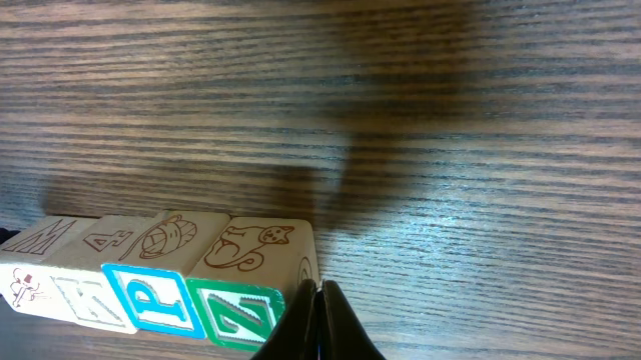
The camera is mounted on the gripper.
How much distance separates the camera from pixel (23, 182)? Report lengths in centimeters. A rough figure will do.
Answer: 14 centimeters.
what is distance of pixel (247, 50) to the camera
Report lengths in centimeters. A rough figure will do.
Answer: 9 centimeters.
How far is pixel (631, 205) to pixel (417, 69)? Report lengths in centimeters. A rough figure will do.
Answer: 6 centimeters.
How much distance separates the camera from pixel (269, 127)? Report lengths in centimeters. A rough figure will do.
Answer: 10 centimeters.
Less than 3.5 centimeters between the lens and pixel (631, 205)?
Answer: Nope.
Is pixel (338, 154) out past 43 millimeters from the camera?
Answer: Yep.
